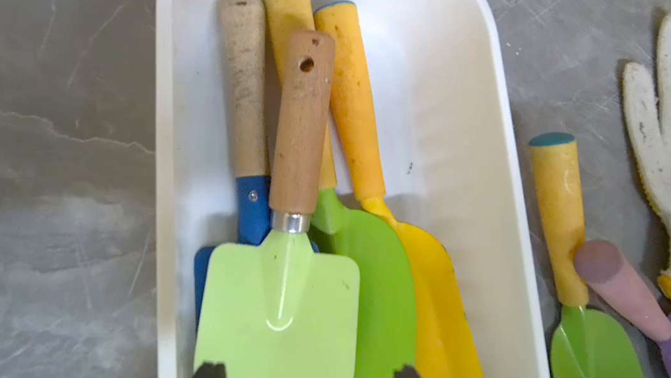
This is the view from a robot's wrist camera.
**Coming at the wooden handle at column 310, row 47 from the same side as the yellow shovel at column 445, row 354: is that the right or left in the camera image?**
right

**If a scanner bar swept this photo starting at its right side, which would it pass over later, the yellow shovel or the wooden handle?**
the wooden handle

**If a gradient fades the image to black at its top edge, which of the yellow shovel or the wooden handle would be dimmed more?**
the wooden handle

